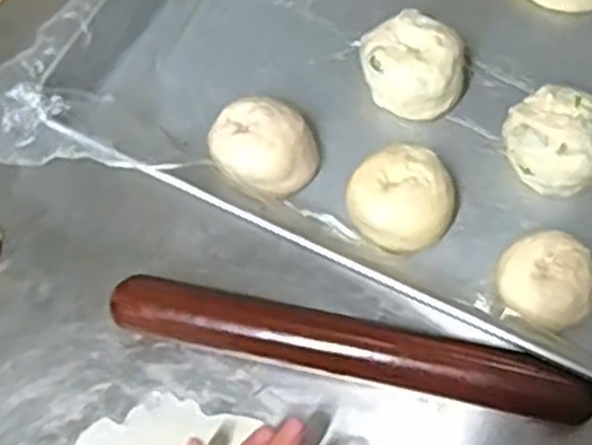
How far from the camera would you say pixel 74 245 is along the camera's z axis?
0.645 metres

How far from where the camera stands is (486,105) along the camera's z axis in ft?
2.162

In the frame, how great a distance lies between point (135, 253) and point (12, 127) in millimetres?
121

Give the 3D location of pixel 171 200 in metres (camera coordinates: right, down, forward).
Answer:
(-0.090, -0.016, 0.661)

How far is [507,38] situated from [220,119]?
0.792 feet

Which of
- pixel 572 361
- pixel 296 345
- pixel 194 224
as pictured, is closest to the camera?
pixel 572 361

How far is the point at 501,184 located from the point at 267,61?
8.26 inches

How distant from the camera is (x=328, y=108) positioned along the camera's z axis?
26.60 inches

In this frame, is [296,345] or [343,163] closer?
[296,345]

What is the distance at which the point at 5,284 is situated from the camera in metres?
0.649

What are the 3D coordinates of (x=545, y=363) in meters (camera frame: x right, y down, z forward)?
(0.166, 0.094, 0.550)

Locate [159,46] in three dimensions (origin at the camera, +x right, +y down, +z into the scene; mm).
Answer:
(-105, -139, 704)

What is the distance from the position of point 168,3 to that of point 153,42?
3.4 centimetres

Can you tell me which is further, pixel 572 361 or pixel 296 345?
pixel 296 345

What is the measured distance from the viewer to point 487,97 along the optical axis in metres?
0.661

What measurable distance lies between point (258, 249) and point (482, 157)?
0.182 metres

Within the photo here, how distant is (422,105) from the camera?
2.060 ft

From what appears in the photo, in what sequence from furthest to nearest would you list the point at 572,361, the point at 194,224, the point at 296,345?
the point at 194,224 > the point at 296,345 > the point at 572,361

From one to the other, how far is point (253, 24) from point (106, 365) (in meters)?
0.287

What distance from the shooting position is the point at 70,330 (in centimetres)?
62.3

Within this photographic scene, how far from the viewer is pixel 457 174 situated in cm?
63.5

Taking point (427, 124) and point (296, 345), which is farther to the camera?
point (427, 124)

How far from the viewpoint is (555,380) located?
552 millimetres
